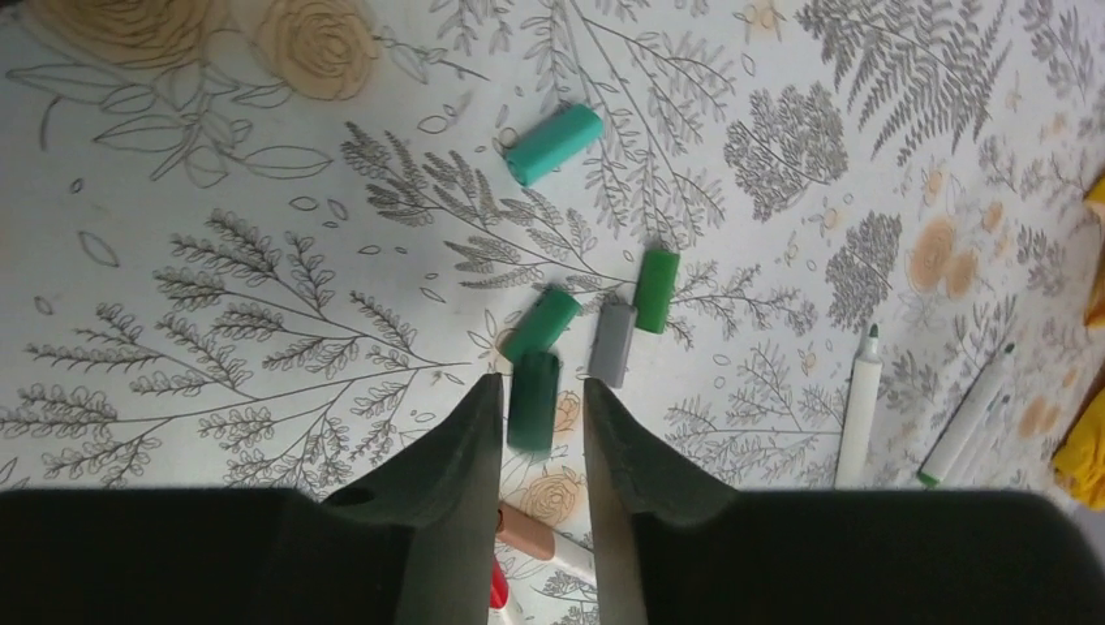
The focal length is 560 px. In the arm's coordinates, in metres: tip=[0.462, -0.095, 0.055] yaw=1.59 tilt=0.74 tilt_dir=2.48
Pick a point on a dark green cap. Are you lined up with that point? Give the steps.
Dark green cap: pixel (532, 402)
Spot straight below the gripper: (479, 336)
Offset right in the picture ~ 0.009 m
Offset up in the picture ~ -0.018 m
Picture right, in the arm's axes = (cos(yaw), sin(yaw)) = (cos(1.59), sin(1.59)) = (-0.019, 1.000)
Picture up, in the arm's axes = (-sin(yaw), cos(yaw)) = (-1.000, -0.019)
Move = offset right * picture right + offset up * picture up = 0.009 * (-0.019, 1.000) + (-0.018) * (-1.000, -0.019) = (0.018, 0.009) m
New position = tip + move = (0.462, -0.095) + (0.018, 0.009) = (0.480, -0.086) m
Distance to move = sqrt(0.018**2 + 0.009**2) = 0.02012 m
Lined up (within 0.02 m)? 0.02012 >= 0.02, so no
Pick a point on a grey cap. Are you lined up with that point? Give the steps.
Grey cap: pixel (610, 344)
Spot straight below the gripper: (479, 336)
Offset right in the picture ~ 0.048 m
Offset up in the picture ~ -0.009 m
Picture right, in the arm's axes = (cos(yaw), sin(yaw)) = (cos(1.59), sin(1.59)) = (-0.019, 1.000)
Picture up, in the arm's axes = (-sin(yaw), cos(yaw)) = (-1.000, -0.019)
Move = offset right * picture right + offset up * picture up = 0.048 * (-0.019, 1.000) + (-0.009) * (-1.000, -0.019) = (0.008, 0.048) m
New position = tip + move = (0.462, -0.095) + (0.008, 0.048) = (0.470, -0.047) m
Distance to move = sqrt(0.008**2 + 0.048**2) = 0.049 m
Lined up (within 0.02 m)? 0.049 >= 0.02, so no
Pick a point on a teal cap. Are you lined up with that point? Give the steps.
Teal cap: pixel (553, 145)
Spot straight below the gripper: (479, 336)
Offset right in the picture ~ 0.021 m
Offset up in the picture ~ 0.062 m
Picture right, in the arm's axes = (cos(yaw), sin(yaw)) = (cos(1.59), sin(1.59)) = (-0.019, 1.000)
Picture up, in the arm's axes = (-sin(yaw), cos(yaw)) = (-1.000, -0.019)
Move = offset right * picture right + offset up * picture up = 0.021 * (-0.019, 1.000) + 0.062 * (-1.000, -0.019) = (-0.062, 0.020) m
New position = tip + move = (0.462, -0.095) + (-0.062, 0.020) = (0.400, -0.075) m
Distance to move = sqrt((-0.062)**2 + 0.020**2) = 0.065 m
Lined up (within 0.02 m)? 0.065 >= 0.02, so no
